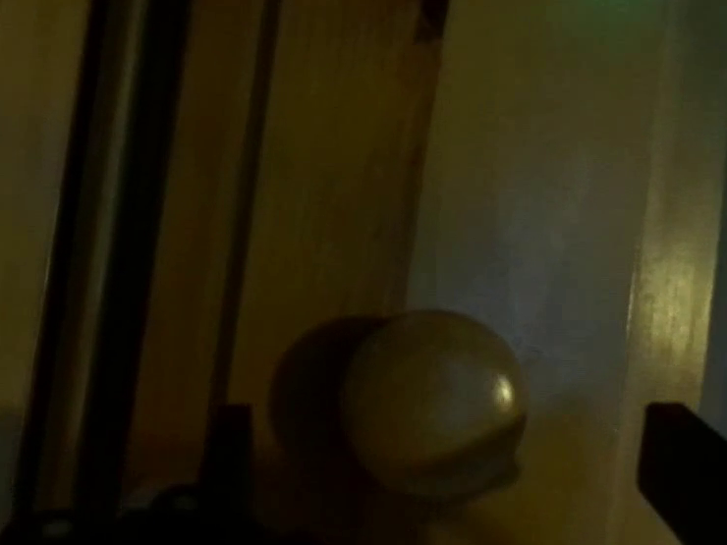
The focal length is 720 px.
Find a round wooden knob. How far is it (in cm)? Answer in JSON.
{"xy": [434, 393], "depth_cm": 16.9}
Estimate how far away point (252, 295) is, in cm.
19.8
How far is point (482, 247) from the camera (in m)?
0.19
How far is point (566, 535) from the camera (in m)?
0.19
